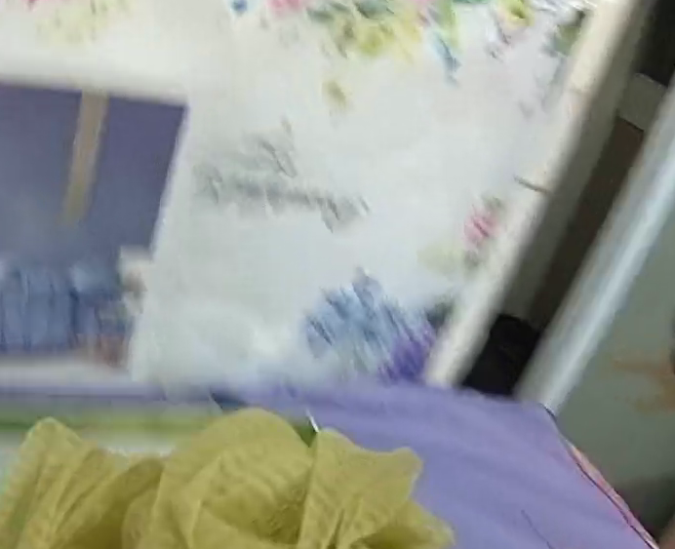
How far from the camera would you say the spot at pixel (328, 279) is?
0.559 m.
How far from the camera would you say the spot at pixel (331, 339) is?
0.593 m.
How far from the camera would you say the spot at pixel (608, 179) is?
1.972 m.
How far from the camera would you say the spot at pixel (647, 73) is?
1.917 m.
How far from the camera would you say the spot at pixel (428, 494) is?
0.557 m.
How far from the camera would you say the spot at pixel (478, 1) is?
0.494 m.
